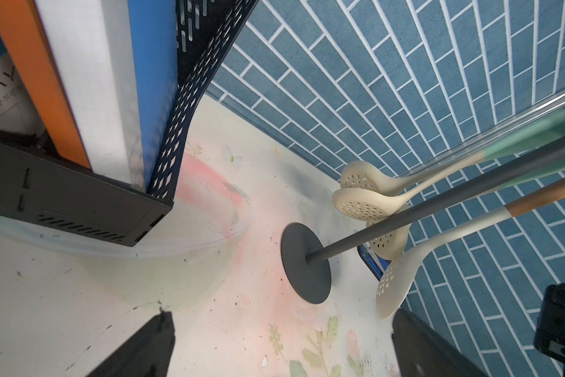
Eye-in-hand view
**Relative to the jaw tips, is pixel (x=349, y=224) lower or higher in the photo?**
Pixel (x=349, y=224) is higher in the photo.

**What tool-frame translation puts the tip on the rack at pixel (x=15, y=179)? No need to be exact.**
About 17 cm left, 2 cm up and 7 cm forward.

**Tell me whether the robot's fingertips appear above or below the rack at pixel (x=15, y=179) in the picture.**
In the picture, the robot's fingertips are below the rack at pixel (x=15, y=179).

